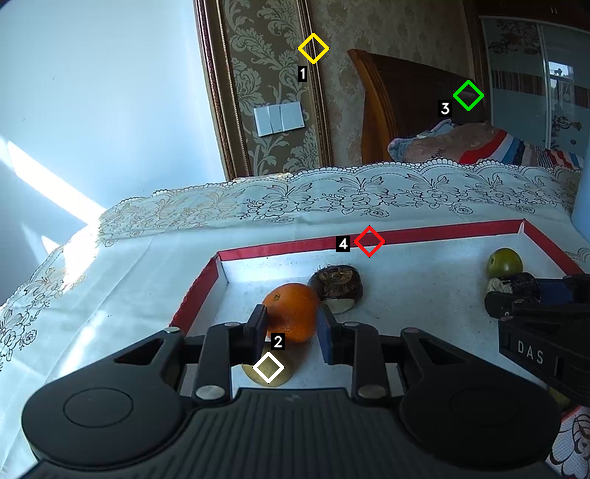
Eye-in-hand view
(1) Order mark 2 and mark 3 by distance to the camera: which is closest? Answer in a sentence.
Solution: Out of mark 2 and mark 3, closest to the camera is mark 2.
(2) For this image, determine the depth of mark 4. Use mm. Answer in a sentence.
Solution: Mark 4 sits 233 mm from the camera.
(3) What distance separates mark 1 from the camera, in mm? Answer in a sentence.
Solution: Mark 1 lies at roughly 770 mm from the camera.
